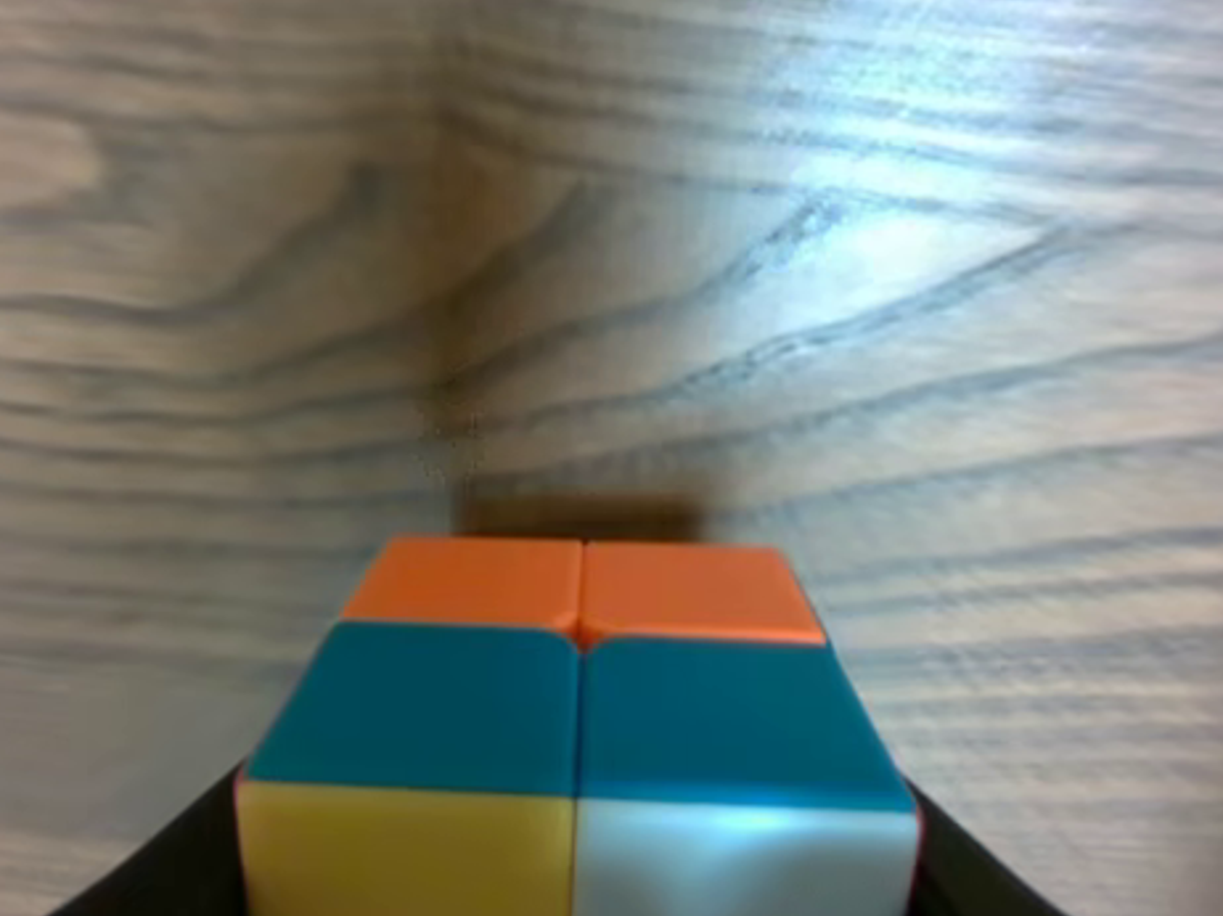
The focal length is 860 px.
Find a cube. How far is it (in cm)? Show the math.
Location: (745, 798)
Endpoints: (581, 783), (904, 783)
Apparent size = 904 - 581 = 323 px
Real size ≈ 2.5 cm
Distance from the camera = focal length · real size / apparent size = 860 · 2.5 / 323 = 6.7 cm
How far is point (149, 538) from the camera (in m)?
0.138
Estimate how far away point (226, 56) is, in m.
0.116
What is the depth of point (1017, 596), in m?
0.134
